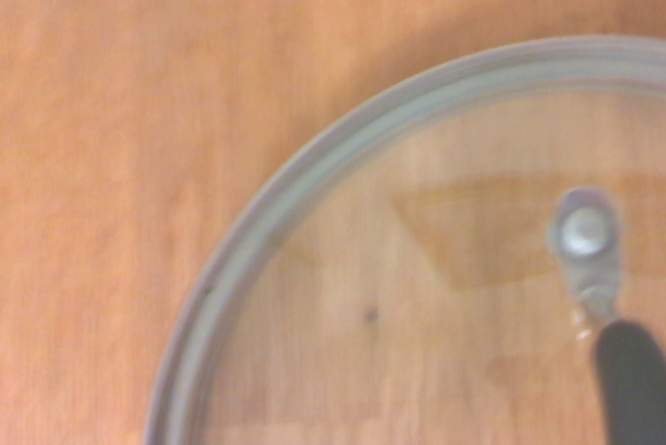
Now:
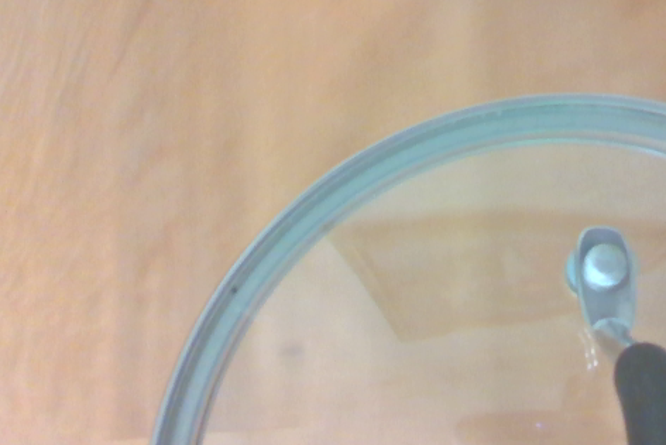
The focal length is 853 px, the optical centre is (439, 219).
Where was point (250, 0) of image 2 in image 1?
out of view
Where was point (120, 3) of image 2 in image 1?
out of view
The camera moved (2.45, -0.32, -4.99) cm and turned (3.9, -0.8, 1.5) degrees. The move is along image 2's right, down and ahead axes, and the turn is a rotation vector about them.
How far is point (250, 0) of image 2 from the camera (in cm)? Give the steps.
Match in image 1: out of view, so can't triangulate
Depth ≈ 21.2 cm
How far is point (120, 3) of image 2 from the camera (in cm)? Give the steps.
Match in image 1: out of view, so can't triangulate
Depth ≈ 21.3 cm
